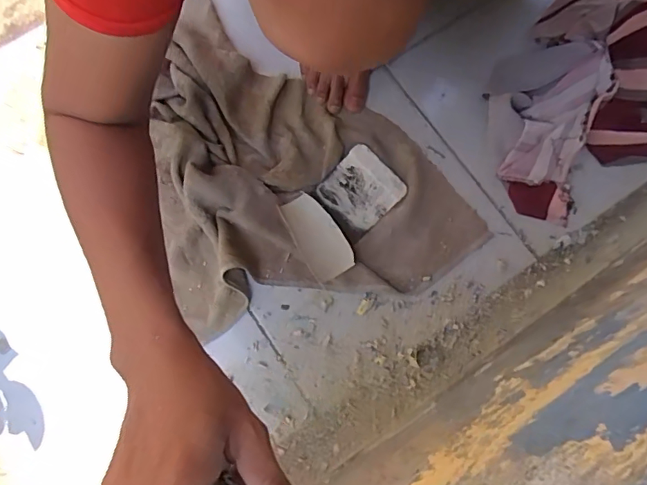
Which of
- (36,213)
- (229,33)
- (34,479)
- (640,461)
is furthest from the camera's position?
(36,213)

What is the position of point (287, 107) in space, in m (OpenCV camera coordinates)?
(-0.043, -0.165, 0.599)

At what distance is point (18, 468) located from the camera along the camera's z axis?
0.511 m

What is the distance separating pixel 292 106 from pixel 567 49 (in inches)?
13.34

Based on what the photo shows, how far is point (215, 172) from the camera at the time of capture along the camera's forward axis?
21.93 inches

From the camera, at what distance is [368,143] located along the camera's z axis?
589 mm

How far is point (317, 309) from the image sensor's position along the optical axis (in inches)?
21.66

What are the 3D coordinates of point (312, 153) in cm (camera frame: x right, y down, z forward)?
(-1.3, -10.5, 58.4)

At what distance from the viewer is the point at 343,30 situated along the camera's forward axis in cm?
27.2

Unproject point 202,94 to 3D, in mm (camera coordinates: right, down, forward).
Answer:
(-142, -174, 579)

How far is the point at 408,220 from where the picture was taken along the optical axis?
56.6 centimetres

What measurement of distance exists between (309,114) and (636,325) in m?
0.402

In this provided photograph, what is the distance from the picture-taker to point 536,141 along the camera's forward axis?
1.840 feet

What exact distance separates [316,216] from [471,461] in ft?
1.003

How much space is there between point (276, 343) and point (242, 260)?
3.90 inches

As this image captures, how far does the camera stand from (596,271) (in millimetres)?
561

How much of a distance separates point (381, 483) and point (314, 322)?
19.4cm

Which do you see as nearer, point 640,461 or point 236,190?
point 640,461

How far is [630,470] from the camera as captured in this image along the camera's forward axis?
20.7 centimetres

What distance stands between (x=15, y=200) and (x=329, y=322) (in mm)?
499

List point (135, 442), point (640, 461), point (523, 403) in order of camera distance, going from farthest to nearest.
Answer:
1. point (523, 403)
2. point (135, 442)
3. point (640, 461)

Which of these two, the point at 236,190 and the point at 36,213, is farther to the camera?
the point at 36,213

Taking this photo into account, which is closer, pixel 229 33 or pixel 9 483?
pixel 9 483
